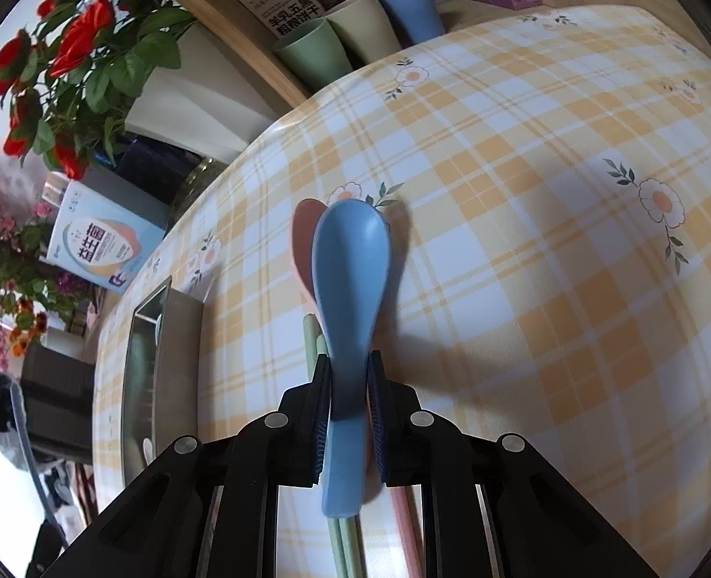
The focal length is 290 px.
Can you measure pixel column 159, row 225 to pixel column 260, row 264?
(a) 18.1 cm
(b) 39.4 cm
b
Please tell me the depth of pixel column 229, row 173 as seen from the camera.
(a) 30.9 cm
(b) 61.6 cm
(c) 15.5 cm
a
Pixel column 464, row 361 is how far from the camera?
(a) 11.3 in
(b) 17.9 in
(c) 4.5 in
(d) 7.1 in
c
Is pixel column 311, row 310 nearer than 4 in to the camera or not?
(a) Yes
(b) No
b
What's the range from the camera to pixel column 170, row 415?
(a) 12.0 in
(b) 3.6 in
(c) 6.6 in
c
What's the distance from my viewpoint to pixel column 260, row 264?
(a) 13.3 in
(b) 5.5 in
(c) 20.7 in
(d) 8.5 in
d
